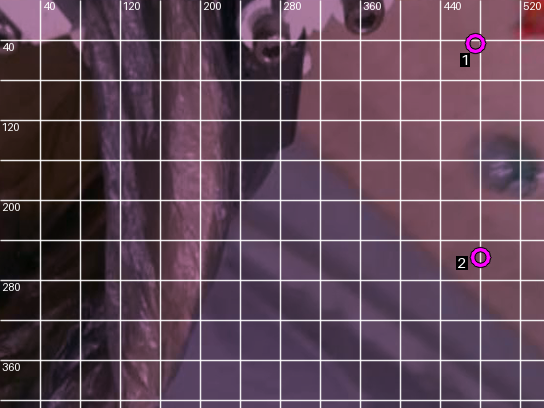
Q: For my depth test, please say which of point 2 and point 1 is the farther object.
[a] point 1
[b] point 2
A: [b]
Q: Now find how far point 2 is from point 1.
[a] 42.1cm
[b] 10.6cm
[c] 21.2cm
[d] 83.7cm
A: [a]
